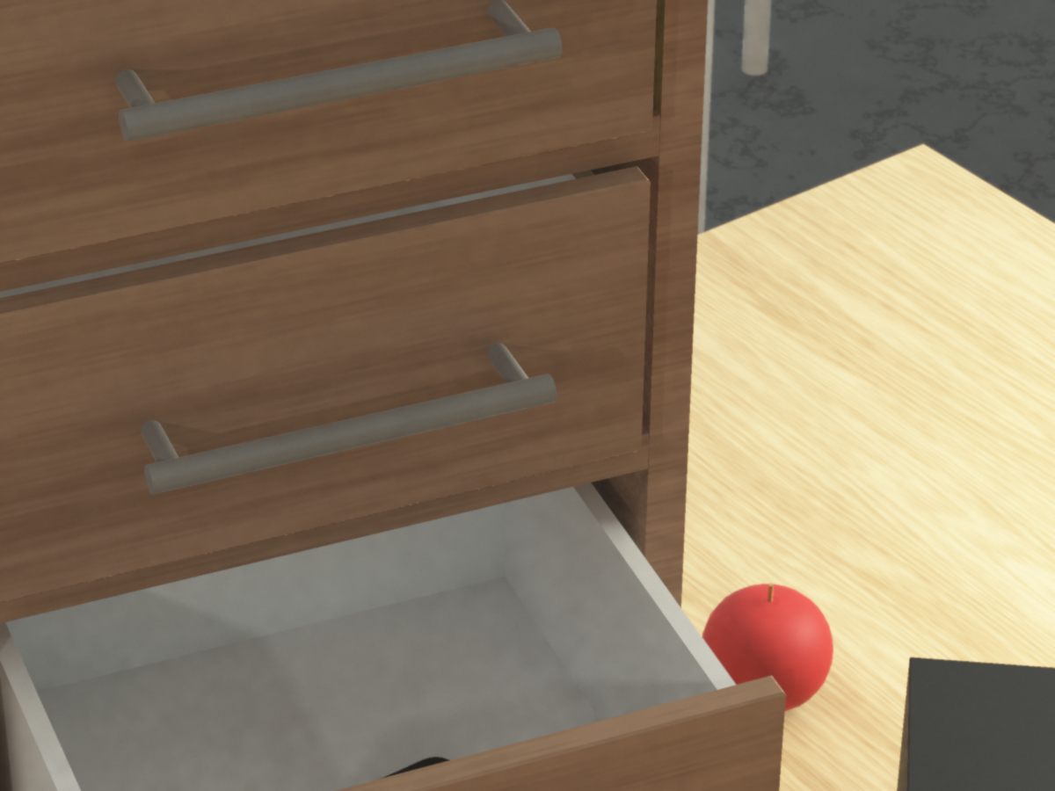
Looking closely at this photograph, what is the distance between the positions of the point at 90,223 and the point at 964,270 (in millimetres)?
952

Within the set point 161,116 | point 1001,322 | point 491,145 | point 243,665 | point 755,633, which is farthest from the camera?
point 1001,322

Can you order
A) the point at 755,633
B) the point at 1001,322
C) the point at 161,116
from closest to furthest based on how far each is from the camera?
the point at 161,116 < the point at 755,633 < the point at 1001,322

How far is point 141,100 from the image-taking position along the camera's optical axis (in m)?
1.118

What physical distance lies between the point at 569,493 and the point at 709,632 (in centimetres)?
29.3

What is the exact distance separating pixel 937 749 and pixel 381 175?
1.507 feet

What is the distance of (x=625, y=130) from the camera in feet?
4.042

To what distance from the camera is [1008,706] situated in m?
1.534

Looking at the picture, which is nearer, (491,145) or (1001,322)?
(491,145)

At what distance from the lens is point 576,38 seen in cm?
120.1

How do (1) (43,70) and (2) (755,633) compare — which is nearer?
(1) (43,70)

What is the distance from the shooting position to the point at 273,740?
4.584 feet

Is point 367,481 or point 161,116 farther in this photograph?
point 367,481

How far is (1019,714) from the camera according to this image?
152.9 centimetres

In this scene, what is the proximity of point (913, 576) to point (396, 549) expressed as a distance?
16.05 inches

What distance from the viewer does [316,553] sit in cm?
144.1

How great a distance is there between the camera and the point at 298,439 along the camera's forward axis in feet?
3.966

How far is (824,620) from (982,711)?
0.475 feet

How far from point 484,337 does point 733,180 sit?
2.168 m

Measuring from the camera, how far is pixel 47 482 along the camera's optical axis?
1217 mm

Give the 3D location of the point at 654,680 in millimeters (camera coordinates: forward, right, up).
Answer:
(1335, 51, -115)

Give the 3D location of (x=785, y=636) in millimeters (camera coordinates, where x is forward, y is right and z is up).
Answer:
(1637, 128, -119)

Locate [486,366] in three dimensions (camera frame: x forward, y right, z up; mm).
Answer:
(1267, -16, 11)
